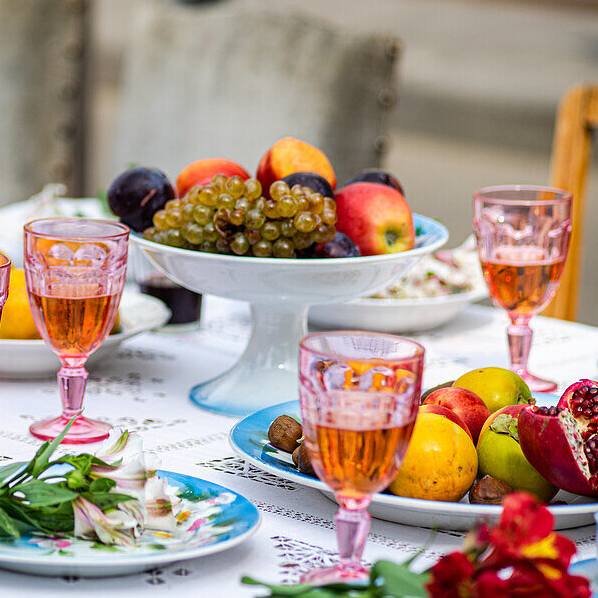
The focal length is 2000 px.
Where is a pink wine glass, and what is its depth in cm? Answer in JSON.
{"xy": [357, 425], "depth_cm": 117.7}
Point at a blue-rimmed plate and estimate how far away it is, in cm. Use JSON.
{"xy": [391, 503], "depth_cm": 129.3}
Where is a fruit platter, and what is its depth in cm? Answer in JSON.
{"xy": [272, 250], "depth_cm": 147.7}
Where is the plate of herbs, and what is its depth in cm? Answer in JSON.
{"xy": [76, 513], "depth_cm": 123.2}
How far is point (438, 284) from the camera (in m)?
1.82
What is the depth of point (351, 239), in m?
1.51
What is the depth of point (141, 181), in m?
1.58
